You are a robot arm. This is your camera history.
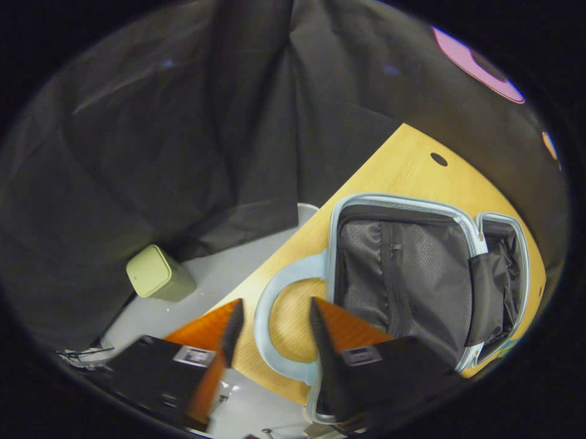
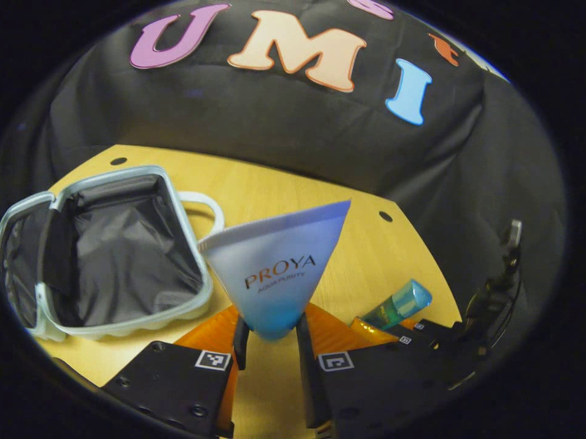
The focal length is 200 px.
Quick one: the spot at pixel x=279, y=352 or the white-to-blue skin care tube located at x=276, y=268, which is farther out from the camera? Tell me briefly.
Farther: the spot at pixel x=279, y=352
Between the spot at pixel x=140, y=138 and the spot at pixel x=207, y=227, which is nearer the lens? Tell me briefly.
It looks like the spot at pixel x=207, y=227 is nearer.
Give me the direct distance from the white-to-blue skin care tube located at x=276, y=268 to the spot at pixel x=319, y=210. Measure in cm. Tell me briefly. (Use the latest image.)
It's about 2.7 centimeters.
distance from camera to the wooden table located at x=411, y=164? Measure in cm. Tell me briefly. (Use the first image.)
It's roughly 36.7 centimeters from the lens.
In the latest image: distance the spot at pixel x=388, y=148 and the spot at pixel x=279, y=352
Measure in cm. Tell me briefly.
The distance is about 62.4 centimeters.
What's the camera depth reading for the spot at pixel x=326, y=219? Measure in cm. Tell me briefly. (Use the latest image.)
I'd estimate 6.5 centimeters.
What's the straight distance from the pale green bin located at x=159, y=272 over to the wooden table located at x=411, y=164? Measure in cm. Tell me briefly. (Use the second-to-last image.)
I get 85.3 centimeters.
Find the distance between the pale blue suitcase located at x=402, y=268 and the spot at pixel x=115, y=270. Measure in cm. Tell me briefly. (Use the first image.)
That's roughly 88.2 centimeters.
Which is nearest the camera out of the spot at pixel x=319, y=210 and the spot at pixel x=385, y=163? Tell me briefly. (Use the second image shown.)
The spot at pixel x=319, y=210, by the look of it.
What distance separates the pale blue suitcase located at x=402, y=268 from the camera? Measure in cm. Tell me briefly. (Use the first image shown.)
Estimated at 19.5 centimeters.
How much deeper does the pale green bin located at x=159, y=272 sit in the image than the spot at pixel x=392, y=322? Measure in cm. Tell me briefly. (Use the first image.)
40.3 centimeters, approximately.
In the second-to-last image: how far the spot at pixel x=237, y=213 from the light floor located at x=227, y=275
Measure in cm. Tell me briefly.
approx 32.8 centimeters
